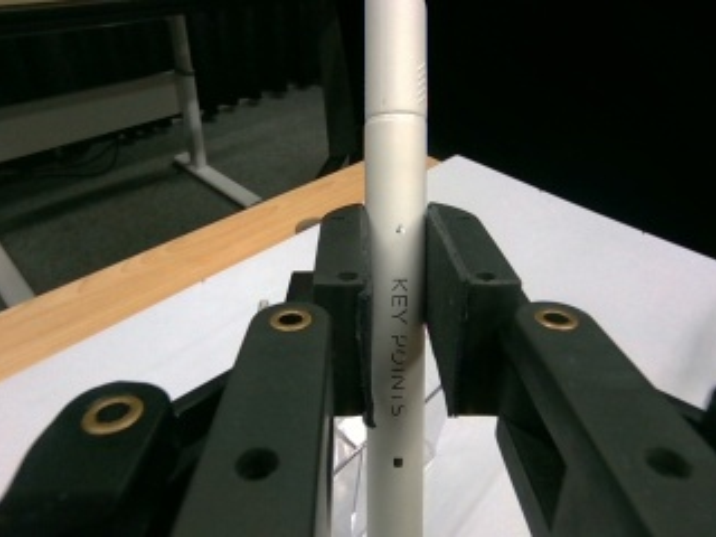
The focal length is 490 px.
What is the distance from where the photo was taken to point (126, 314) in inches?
16.50

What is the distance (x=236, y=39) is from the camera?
2.356 metres

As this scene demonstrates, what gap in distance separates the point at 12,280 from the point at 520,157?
139.6 centimetres

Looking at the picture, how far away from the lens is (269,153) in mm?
2183

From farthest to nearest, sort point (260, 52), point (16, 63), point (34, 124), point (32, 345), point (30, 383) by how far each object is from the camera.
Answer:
point (260, 52) → point (16, 63) → point (34, 124) → point (32, 345) → point (30, 383)

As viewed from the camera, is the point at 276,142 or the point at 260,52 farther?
the point at 260,52

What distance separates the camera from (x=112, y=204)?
176.8 centimetres

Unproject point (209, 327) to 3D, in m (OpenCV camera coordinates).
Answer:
(-0.120, 0.048, 0.394)

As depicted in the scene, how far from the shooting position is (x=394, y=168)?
3.60 inches

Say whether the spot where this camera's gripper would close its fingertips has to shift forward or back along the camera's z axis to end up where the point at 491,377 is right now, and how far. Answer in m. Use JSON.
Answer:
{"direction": "back", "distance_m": 0.027}

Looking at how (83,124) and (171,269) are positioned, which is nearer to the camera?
(171,269)

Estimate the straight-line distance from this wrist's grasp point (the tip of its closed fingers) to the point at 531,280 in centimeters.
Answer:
38.3

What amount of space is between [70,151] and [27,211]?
43.0 cm

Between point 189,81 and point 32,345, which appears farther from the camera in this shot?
point 189,81

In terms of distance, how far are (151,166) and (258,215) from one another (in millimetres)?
1672

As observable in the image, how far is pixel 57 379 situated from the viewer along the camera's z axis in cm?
34.5

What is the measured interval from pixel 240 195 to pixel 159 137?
0.735 m

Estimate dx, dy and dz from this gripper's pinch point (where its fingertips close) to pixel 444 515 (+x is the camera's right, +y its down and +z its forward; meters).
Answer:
(0.040, 0.143, 0.172)

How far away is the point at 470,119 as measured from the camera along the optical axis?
1.017m

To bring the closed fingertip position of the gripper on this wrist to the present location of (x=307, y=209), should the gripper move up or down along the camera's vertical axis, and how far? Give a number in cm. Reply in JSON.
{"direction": "up", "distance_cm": 7.2}

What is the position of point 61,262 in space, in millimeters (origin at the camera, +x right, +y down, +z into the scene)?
(-906, -17, 1485)

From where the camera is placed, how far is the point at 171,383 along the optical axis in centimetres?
34.7

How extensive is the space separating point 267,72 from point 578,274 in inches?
96.92

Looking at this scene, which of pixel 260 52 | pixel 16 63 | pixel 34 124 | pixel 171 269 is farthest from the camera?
pixel 260 52

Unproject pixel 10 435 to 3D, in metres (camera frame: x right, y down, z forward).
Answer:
(-0.222, 0.106, 0.309)

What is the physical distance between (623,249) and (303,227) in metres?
0.343

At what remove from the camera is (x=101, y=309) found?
42.2 centimetres
